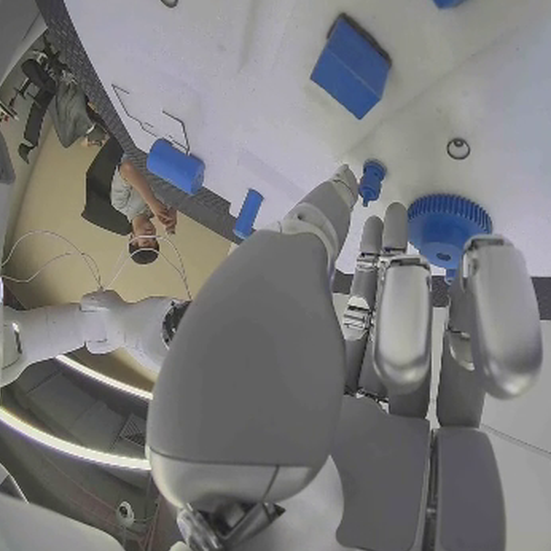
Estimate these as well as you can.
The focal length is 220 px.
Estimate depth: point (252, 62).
Around 8.5 centimeters

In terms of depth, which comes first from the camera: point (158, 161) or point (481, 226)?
Point (481, 226)

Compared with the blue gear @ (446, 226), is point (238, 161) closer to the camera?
No

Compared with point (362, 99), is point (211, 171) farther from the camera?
Yes

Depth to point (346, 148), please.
Around 10.5 centimeters

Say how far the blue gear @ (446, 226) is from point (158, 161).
Around 25.7 centimeters

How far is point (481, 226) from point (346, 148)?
Around 8.4 centimeters

